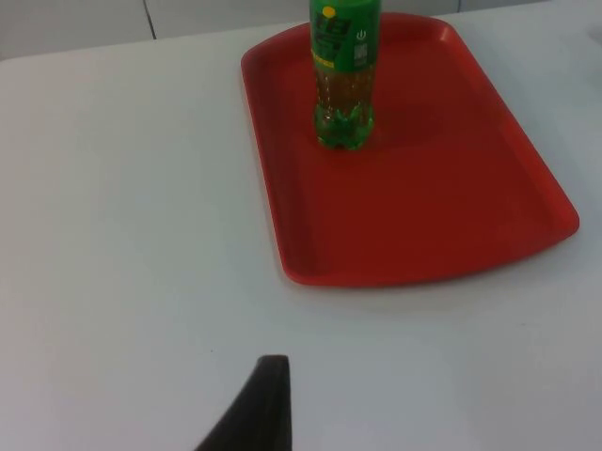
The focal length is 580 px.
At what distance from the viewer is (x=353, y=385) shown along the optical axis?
0.418 m

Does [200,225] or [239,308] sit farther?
[200,225]

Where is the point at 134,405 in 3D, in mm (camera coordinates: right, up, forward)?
(-122, -122, 417)

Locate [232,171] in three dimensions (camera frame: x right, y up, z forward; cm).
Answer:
(-7.1, 6.3, 56.6)

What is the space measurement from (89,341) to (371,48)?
33.0cm

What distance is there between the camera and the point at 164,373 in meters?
0.431

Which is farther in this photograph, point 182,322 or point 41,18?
point 41,18

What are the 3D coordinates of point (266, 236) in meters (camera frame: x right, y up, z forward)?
(-0.034, 0.000, 0.511)

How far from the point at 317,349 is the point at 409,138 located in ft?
0.832

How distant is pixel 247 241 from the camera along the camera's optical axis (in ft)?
1.668

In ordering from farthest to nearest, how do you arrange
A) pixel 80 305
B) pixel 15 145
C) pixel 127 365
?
pixel 15 145
pixel 80 305
pixel 127 365

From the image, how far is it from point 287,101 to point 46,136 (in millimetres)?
256

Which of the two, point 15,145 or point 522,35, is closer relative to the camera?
point 15,145

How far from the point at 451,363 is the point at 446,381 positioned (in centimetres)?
1.5

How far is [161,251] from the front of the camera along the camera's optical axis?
19.88 inches

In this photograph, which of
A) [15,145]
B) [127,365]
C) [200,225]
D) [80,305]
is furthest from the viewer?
[15,145]

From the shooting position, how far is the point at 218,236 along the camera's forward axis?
51.3 centimetres

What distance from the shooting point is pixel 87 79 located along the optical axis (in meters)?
0.675

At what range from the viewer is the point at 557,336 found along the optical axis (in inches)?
17.19

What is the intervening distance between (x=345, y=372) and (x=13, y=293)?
283 millimetres

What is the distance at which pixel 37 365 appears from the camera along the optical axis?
440mm

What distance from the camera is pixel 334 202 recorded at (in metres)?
0.531

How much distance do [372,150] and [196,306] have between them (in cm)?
23.6
